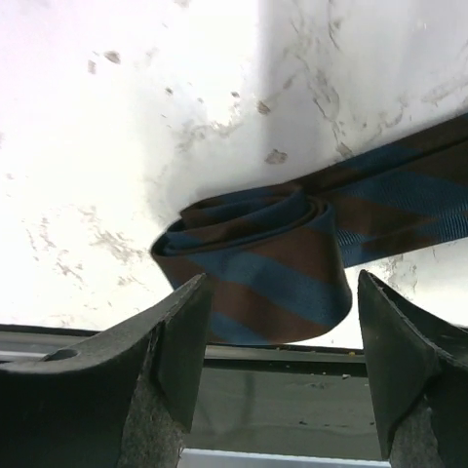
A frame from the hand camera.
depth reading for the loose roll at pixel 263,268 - 165 mm
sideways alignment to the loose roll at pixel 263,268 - Left: 9 mm
